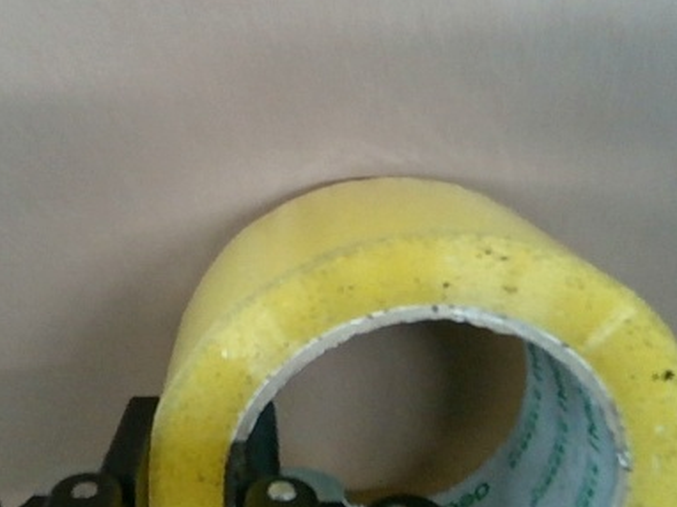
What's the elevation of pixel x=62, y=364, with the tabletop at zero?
Around 0 mm.
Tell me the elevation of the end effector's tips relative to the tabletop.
Around 23 mm.
